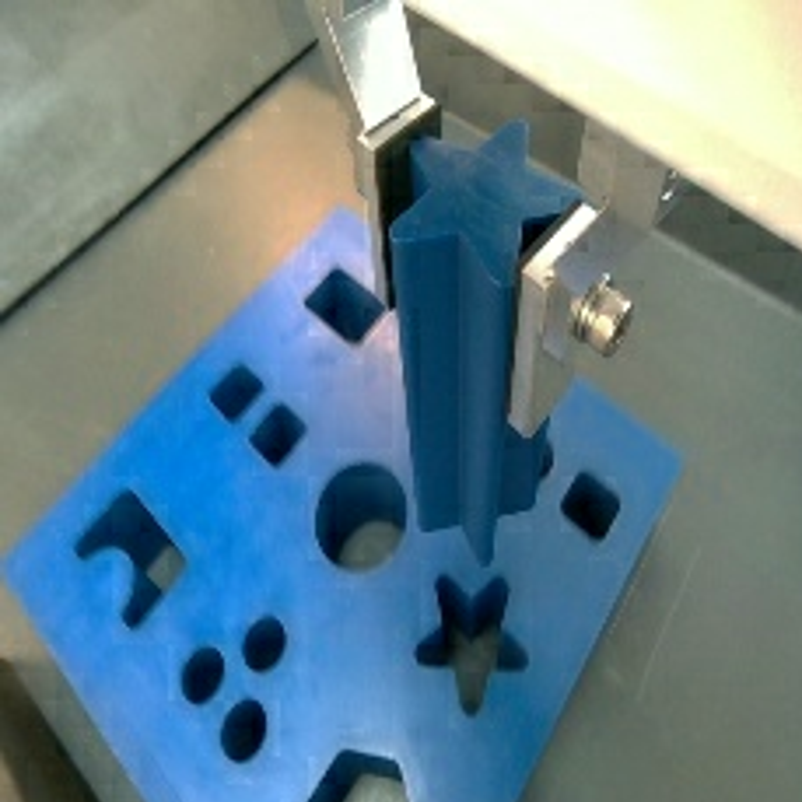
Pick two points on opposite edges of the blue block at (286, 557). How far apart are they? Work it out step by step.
True size ≈ 23.0 cm
Endpoints: (121, 438), (544, 744)
Size in the image = sqrt((544 - 121)^2 + (744 - 438)^2) = 522 px
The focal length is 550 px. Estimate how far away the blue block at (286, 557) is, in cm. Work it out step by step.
Distance from the camera = focal length * true size / size in the image = 550 * 23.0 / 522 = 24.2 cm
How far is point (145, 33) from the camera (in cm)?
42.2
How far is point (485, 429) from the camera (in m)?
0.136
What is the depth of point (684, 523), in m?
0.299
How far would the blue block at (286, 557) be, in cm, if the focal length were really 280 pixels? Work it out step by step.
Distance from the camera = focal length * true size / size in the image = 280 * 23.0 / 522 = 12.3 cm
